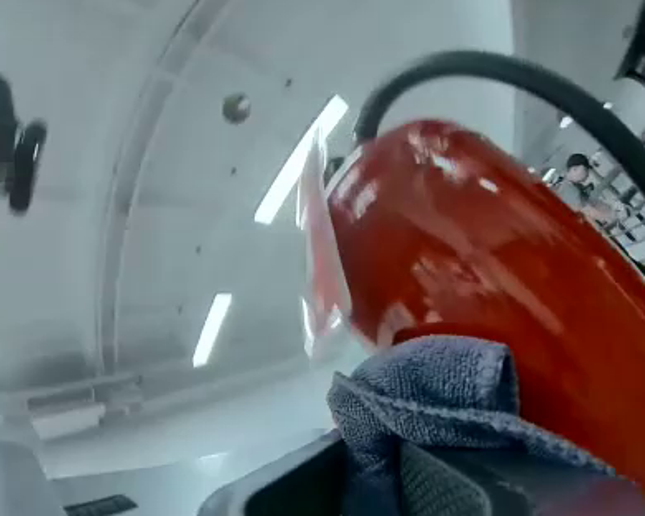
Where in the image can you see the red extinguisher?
(544, 300)

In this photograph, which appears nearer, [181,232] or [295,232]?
[181,232]

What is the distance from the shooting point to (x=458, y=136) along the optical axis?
0.11 m

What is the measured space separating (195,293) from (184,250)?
809 mm

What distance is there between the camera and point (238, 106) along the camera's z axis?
158.9 centimetres

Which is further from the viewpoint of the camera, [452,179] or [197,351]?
[197,351]

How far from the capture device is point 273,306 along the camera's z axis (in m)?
5.04

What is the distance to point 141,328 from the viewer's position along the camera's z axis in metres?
3.24

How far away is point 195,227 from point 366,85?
265.1cm

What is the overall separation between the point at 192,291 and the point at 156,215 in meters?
1.33

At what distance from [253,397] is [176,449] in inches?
66.55

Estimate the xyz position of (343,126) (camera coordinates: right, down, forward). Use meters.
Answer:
(0.222, -1.732, 3.208)

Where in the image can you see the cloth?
(374,501)

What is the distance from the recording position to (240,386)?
4.37m

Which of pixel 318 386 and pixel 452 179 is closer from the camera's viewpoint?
pixel 452 179

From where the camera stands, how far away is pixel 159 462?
2595mm

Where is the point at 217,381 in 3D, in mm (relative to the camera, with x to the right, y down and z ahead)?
(-1822, 1965, 3809)

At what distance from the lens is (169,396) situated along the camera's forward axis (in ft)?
10.43

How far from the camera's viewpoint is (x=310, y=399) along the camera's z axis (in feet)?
15.99
